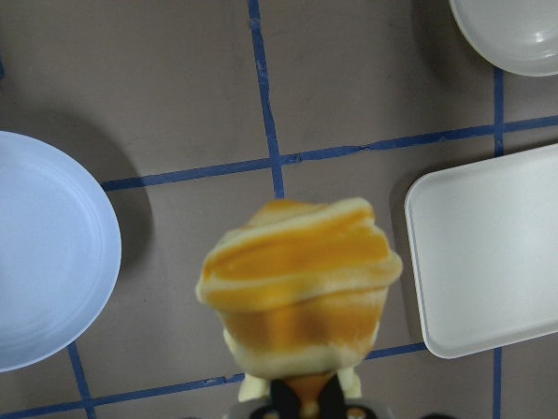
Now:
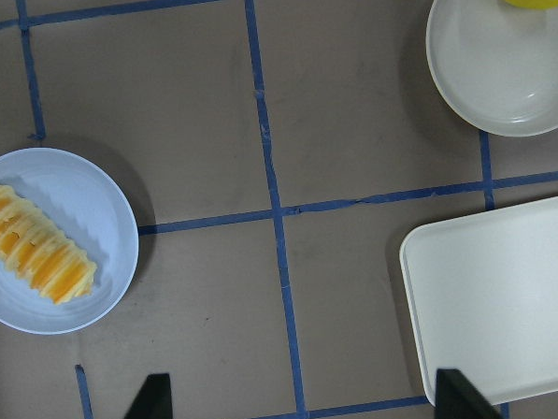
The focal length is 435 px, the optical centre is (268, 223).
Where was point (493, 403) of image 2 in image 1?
[486, 348]
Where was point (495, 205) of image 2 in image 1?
[505, 150]
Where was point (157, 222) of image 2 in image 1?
[142, 174]
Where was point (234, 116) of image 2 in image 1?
[225, 51]
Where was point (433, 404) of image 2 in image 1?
[430, 350]
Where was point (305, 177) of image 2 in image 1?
[306, 121]
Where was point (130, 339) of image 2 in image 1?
[120, 299]
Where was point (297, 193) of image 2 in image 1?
[297, 139]
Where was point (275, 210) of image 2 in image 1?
[273, 159]
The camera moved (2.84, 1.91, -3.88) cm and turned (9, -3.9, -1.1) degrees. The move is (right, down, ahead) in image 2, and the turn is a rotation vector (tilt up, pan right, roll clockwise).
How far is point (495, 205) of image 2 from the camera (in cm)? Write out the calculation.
Match in image 1: (505, 150)
Lens distortion: small
Without the rotation = (505, 150) rotated by (-9, 3.9, 1.1) degrees = (542, 222)
Shift in x = 542 − 495 = 47 px
Pixels from centre = 542 − 268 = 274 px
Depth = (focal length × move right − pixels from centre × move ahead) ÷ shift = (435 × 2.84 − 274 × (-3.88)) ÷ 47 = (1235.4 − (-1063.12)) ÷ 47 = 2298.52 ÷ 47 = 48.9 cm
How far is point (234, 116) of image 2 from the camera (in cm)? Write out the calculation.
Match in image 1: (225, 51)
Lens distortion: small
Without the rotation = (225, 51) rotated by (-9, 3.9, 1.1) degrees = (259, 126)
Shift in x = 259 − 234 = 25 px
Pixels from centre = 259 − 268 = -9 px
Depth = (focal length × move right − pixels from centre × move ahead) ÷ shift = (435 × 2.84 − (-9) × (-3.88)) ÷ 25 = (1235.4 − 34.92) ÷ 25 = 1200.48 ÷ 25 = 48.0 cm
